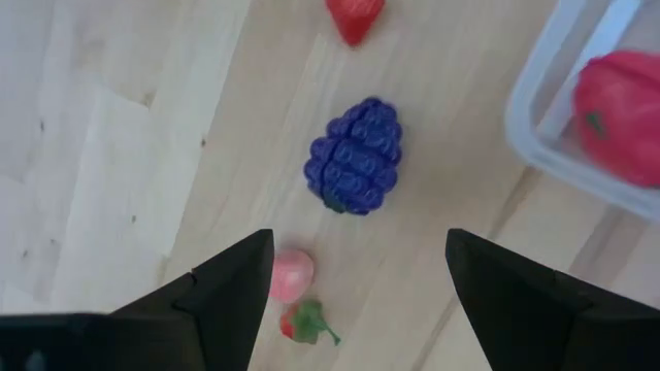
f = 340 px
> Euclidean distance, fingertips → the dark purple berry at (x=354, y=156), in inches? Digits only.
2.5
